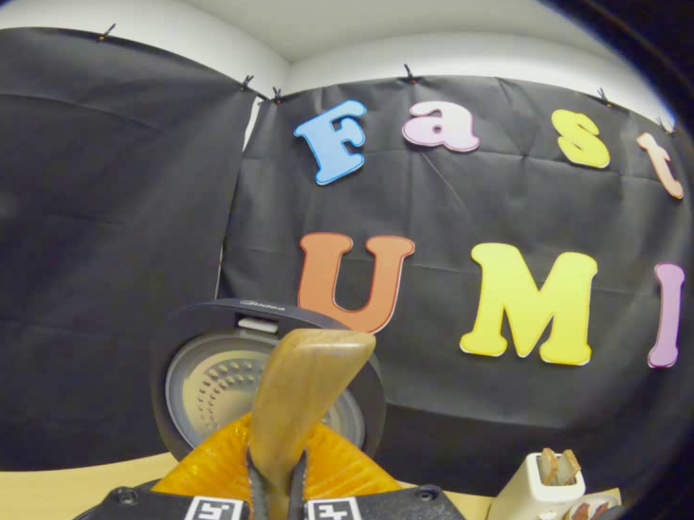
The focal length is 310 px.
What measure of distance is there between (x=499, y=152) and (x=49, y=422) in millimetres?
1498

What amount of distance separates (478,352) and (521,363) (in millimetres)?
118

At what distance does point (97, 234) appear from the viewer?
58.4cm

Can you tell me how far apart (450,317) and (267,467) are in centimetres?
65.9

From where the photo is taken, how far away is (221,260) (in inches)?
34.66

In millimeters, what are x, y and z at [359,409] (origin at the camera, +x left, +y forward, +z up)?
(-14, 186, -114)

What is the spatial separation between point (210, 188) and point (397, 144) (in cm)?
59.0

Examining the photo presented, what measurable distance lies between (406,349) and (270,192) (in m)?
0.652

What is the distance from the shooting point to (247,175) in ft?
3.100

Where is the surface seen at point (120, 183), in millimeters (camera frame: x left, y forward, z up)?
(584, 635, 263)

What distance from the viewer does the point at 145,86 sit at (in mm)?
661

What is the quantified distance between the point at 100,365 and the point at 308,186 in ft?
2.751

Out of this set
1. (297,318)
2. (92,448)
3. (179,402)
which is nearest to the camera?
(297,318)

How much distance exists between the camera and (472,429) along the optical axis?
0.560 meters

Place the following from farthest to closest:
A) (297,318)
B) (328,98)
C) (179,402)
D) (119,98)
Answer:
(328,98) → (119,98) → (179,402) → (297,318)

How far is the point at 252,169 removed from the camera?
3.123 ft

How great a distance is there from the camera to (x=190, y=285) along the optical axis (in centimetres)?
78.8

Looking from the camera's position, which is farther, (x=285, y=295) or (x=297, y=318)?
(x=285, y=295)

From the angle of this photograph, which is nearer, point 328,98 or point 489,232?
point 489,232

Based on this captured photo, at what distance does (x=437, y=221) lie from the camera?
0.755 metres

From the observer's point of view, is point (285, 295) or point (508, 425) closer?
point (508, 425)

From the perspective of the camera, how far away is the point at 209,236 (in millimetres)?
848

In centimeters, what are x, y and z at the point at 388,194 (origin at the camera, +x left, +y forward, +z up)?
(-11.9, 81.7, 20.2)
